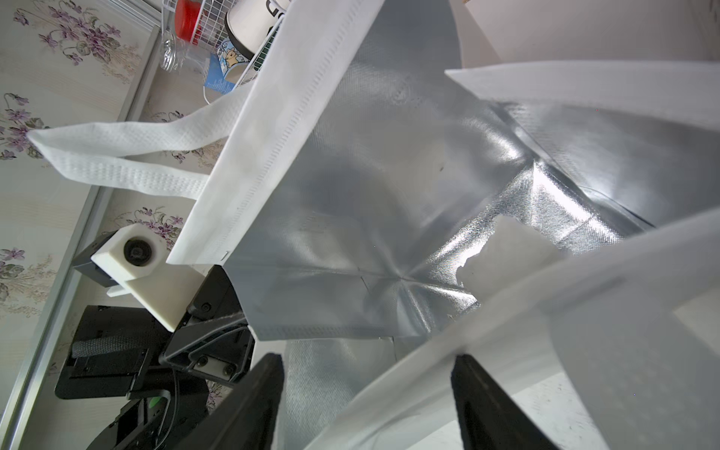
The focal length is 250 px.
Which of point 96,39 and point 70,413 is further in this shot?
point 96,39

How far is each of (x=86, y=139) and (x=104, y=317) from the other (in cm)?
18.7

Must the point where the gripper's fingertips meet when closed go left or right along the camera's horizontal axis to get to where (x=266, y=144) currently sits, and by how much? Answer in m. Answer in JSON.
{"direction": "left", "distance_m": 0.048}

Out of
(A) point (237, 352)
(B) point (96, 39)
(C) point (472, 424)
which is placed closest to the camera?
(C) point (472, 424)

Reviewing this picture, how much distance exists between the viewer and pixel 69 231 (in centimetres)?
47.2

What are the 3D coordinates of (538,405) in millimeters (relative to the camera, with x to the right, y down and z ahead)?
(174, 167, 248)

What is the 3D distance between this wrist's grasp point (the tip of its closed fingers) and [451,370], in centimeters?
3.4

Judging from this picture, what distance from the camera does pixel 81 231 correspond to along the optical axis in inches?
18.08

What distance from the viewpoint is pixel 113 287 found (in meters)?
0.201

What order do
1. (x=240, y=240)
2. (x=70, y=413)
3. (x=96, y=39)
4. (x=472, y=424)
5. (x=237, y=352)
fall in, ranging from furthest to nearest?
(x=96, y=39), (x=70, y=413), (x=237, y=352), (x=240, y=240), (x=472, y=424)

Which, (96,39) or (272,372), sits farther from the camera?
(96,39)

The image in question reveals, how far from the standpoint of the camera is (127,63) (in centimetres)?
55.4

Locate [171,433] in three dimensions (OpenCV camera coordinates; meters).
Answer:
(-0.185, 0.189, 0.243)

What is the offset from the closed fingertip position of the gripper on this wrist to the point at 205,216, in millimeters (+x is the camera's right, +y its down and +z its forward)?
(-91, -55, 50)

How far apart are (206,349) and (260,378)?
149mm

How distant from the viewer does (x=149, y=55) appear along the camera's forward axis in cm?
55.9

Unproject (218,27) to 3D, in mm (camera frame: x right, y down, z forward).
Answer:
(-269, -340, 470)

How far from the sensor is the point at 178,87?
0.622 m

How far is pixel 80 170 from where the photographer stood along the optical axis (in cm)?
12.9

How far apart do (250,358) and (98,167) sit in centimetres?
16.2

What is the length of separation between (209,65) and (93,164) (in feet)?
1.518

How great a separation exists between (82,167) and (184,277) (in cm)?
12.8

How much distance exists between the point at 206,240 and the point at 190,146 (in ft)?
0.180

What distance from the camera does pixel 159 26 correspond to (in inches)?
22.70

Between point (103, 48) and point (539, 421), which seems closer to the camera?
point (539, 421)

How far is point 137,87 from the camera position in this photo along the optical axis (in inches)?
21.14

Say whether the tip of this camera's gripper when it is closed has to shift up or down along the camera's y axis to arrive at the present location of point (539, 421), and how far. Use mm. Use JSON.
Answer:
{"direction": "down", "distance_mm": 130}
